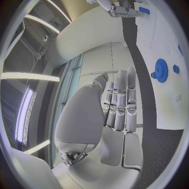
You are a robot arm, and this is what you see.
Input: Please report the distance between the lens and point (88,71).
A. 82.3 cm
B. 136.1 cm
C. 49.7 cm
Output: B. 136.1 cm
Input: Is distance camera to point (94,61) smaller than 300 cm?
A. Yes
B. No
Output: A. Yes
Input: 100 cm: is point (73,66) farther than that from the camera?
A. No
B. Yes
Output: B. Yes
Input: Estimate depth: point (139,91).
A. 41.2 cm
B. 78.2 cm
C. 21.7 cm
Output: B. 78.2 cm
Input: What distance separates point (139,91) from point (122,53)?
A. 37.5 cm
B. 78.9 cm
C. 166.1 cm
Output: B. 78.9 cm
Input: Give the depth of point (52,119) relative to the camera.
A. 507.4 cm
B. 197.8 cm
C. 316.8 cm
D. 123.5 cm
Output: D. 123.5 cm
